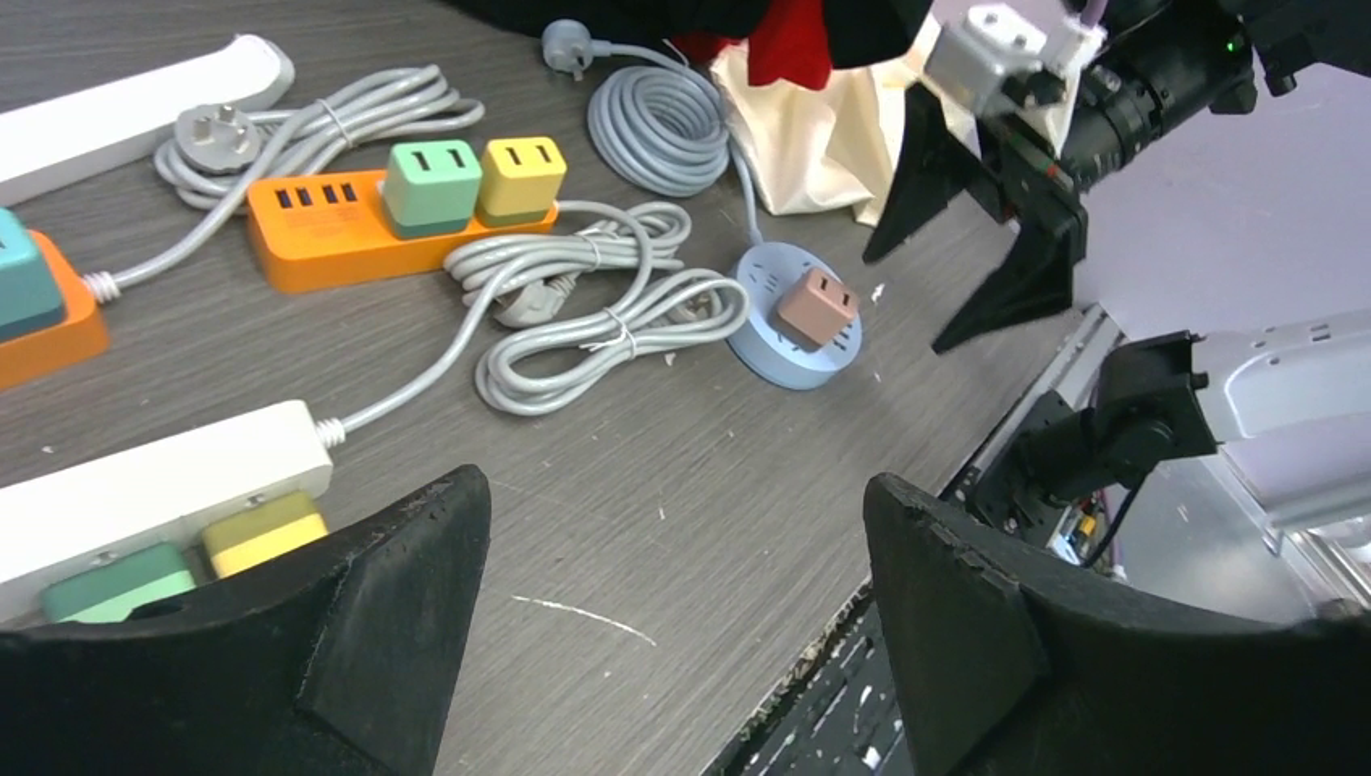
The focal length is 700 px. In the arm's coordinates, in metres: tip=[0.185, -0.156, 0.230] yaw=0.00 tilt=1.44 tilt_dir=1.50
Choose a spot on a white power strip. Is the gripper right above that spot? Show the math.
White power strip: pixel (92, 130)
Spot straight below the gripper: (455, 655)
Offset right in the picture ~ -0.208 m
Offset up in the picture ~ 0.211 m
Picture right, in the arm's axes = (cos(yaw), sin(yaw)) = (cos(0.00), sin(0.00)) = (1.000, 0.000)
Picture up, in the arm's axes = (-sin(yaw), cos(yaw)) = (0.000, 1.000)
Move = offset right * picture right + offset up * picture up = -0.208 * (1.000, 0.000) + 0.211 * (0.000, 1.000) = (-0.208, 0.211) m
Target = tip + move = (0.185, -0.156) + (-0.208, 0.211) = (-0.023, 0.055) m
Length of the move = sqrt((-0.208)**2 + 0.211**2) = 0.296 m
Lined up (within 0.02 m)? 0.296 >= 0.02, so no
